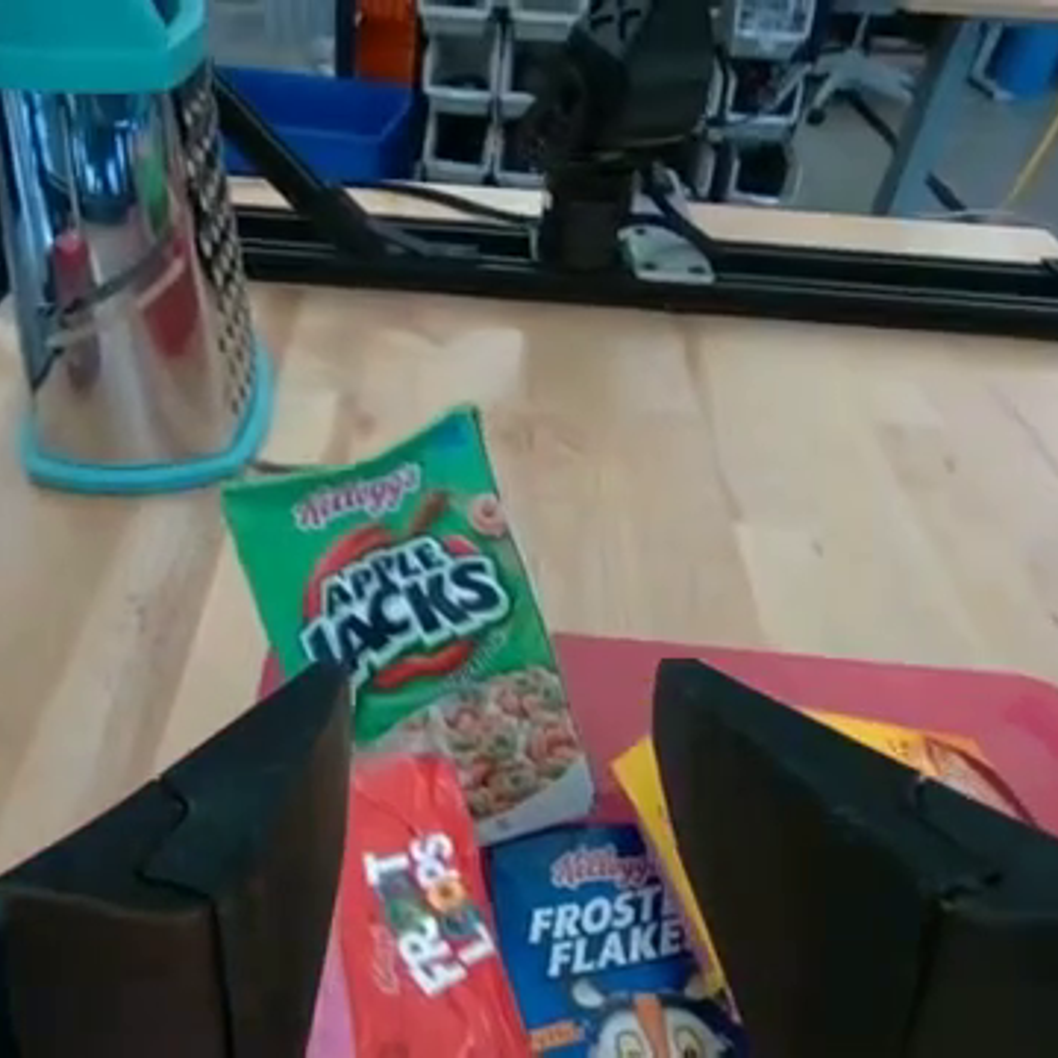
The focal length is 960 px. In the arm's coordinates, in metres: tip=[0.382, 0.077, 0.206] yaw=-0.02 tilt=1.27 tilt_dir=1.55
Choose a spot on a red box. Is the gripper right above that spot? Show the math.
Red box: at (418, 912)
Going straight down, the gripper lands at: (460, 1025)
Gap right in the picture ≈ -0.006 m
Gap up in the picture ≈ 0.019 m
Picture right, in the arm's axes = (cos(yaw), sin(yaw)) = (cos(-0.02), sin(-0.02)) = (1.000, -0.020)
Picture up, in the arm's axes = (-sin(yaw), cos(yaw)) = (0.020, 1.000)
Move = gap right · picture right + gap up · picture up = -0.006 · (1.000, -0.020) + 0.019 · (0.020, 1.000) = (-0.006, 0.019) m
New position = tip + move = (0.382, 0.077) + (-0.006, 0.019) = (0.376, 0.096) m
Length of the move = √((-0.006)² + 0.019²) = 0.01992 m
Lined up (within 0.02 m)? 0.01992 < 0.02, so yes
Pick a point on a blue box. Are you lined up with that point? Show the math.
Blue box: at (624, 936)
Going straight down, the gripper lands at: (460, 1025)
Gap right in the picture ≈ 0.051 m
Gap up in the picture ≈ 0.061 m
Picture right, in the arm's axes = (cos(yaw), sin(yaw)) = (cos(-0.02), sin(-0.02)) = (1.000, -0.020)
Picture up, in the arm's axes = (-sin(yaw), cos(yaw)) = (0.020, 1.000)
Move = gap right · picture right + gap up · picture up = 0.051 · (1.000, -0.020) + 0.061 · (0.020, 1.000) = (0.052, 0.060) m
New position = tip + move = (0.382, 0.077) + (0.052, 0.060) = (0.434, 0.137) m
Length of the move = √(0.052² + 0.060²) = 0.079 m
Lined up (within 0.02 m)? 0.079 ≥ 0.02, so no
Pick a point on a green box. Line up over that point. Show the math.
Green box: at (418, 609)
Going straight down, the gripper lands at: (460, 1025)
Gap right in the picture ≈ -0.006 m
Gap up in the picture ≈ 0.116 m
Picture right, in the arm's axes = (cos(yaw), sin(yaw)) = (cos(-0.02), sin(-0.02)) = (1.000, -0.020)
Picture up, in the arm's axes = (-sin(yaw), cos(yaw)) = (0.020, 1.000)
Move = gap right · picture right + gap up · picture up = -0.006 · (1.000, -0.020) + 0.116 · (0.020, 1.000) = (-0.004, 0.116) m
New position = tip + move = (0.382, 0.077) + (-0.004, 0.116) = (0.378, 0.193) m
Length of the move = √((-0.004)² + 0.116²) = 0.116 m
Lined up before moving (within 0.02 m)? 0.116 ≥ 0.02, so no
